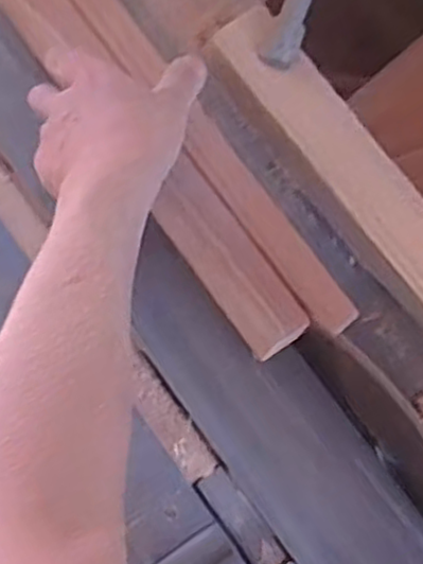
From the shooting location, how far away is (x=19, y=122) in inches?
23.46

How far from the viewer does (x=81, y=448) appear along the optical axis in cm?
27.6

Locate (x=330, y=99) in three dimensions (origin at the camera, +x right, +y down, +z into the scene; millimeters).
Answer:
(86, -132, 600)

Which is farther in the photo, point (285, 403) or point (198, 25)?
point (198, 25)

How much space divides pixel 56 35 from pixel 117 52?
45mm

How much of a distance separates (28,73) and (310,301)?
0.290 metres

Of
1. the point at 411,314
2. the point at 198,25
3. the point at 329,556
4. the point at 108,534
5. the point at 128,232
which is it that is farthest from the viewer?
the point at 198,25

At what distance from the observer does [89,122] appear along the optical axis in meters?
0.452

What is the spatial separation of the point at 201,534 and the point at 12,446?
0.953 feet

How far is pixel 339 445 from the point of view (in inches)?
21.37

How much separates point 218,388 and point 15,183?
22.8 cm

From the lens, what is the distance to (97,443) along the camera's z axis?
288 millimetres

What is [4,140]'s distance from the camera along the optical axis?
0.592 metres

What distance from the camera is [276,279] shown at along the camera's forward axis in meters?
0.531

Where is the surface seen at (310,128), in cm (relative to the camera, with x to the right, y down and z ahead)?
(7.0, -10.8, 58.3)

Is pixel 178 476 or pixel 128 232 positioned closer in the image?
pixel 128 232

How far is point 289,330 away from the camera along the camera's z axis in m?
0.522

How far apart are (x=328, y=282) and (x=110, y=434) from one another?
0.863 ft

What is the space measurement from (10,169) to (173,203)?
14.7 centimetres

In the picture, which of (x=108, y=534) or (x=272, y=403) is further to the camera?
(x=272, y=403)

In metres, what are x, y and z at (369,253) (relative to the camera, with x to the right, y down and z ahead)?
(0.115, -0.018, 0.581)

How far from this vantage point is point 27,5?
58.4cm

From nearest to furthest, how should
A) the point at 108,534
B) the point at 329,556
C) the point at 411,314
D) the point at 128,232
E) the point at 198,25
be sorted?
the point at 108,534
the point at 128,232
the point at 329,556
the point at 411,314
the point at 198,25
